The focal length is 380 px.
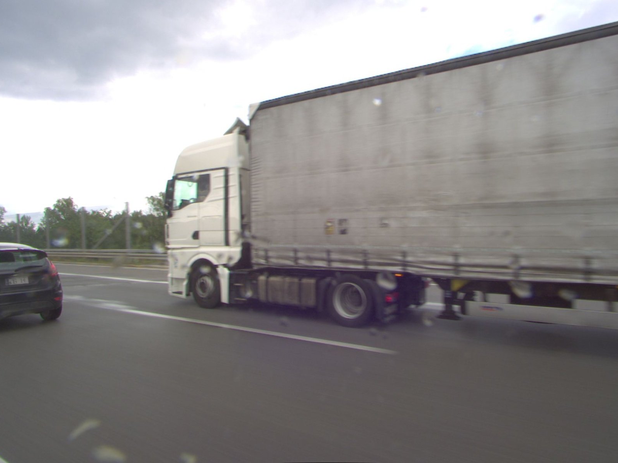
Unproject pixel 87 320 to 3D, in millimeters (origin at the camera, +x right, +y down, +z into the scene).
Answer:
(-3727, 1453, 6542)

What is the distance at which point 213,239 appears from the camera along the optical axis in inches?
326

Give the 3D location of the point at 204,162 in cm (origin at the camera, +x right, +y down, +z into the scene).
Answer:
(-230, -146, 850)

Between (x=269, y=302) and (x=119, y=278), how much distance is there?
1029 cm

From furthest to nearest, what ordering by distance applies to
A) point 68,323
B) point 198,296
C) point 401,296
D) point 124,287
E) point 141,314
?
point 124,287, point 198,296, point 141,314, point 68,323, point 401,296

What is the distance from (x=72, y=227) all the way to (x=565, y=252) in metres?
67.8

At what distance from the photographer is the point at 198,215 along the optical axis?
8538 mm

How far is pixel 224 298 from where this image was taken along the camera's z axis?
8019 mm

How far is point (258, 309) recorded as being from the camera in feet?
25.0

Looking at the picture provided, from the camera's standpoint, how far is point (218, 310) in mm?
8228

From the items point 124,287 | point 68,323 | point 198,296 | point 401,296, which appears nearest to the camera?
point 401,296

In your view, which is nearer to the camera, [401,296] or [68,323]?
[401,296]

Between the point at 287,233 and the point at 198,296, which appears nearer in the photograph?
the point at 287,233

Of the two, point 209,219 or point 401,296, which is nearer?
point 401,296

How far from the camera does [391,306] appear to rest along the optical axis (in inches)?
241

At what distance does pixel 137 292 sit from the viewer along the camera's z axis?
37.0 feet

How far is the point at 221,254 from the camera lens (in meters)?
8.09

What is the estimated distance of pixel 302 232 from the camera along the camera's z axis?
22.4ft

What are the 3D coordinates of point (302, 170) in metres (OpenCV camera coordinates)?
(-0.12, -1.05, 6.84)

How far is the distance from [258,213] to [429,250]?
3520mm

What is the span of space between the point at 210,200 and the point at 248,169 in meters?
1.14

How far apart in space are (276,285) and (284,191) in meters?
1.77

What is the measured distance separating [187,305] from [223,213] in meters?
2.32
